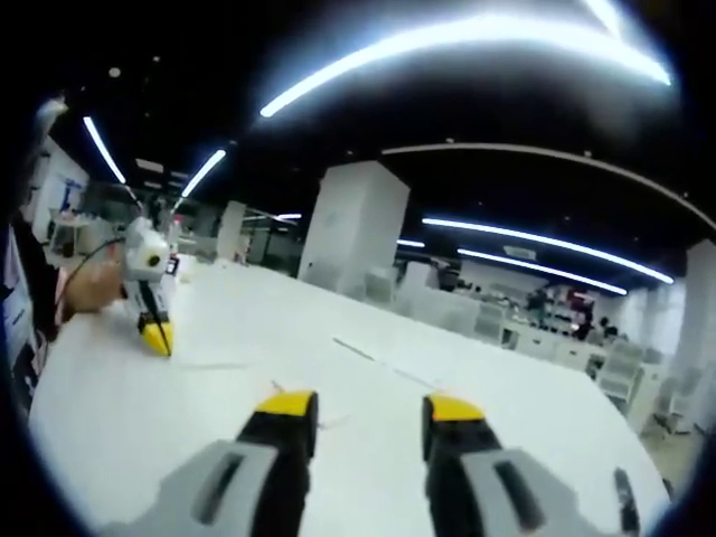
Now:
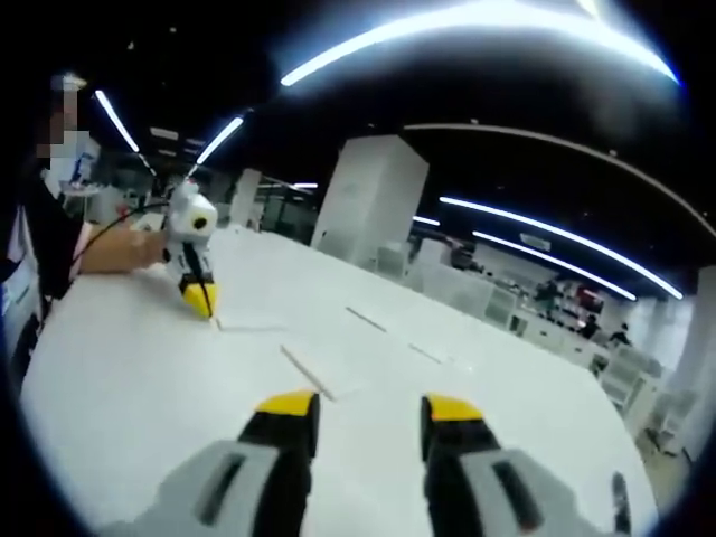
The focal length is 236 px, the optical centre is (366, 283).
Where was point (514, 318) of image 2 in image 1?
[505, 331]
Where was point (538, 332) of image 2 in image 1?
[531, 342]
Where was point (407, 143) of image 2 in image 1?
[387, 168]
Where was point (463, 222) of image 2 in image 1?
[447, 240]
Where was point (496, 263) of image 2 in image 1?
[483, 278]
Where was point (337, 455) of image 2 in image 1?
[327, 480]
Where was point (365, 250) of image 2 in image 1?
[351, 278]
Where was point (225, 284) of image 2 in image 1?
[213, 320]
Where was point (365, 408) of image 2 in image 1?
[354, 435]
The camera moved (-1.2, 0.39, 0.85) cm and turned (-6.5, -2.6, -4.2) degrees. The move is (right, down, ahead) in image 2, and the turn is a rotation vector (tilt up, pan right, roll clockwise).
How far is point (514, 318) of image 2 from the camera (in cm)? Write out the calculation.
In image 1: (505, 331)
Lens distortion: too large to triangulate
Depth by eye ≈ 181.7 cm
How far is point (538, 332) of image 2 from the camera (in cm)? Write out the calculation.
In image 1: (531, 342)
Lens distortion: too large to triangulate
Depth by eye ≈ 163.2 cm
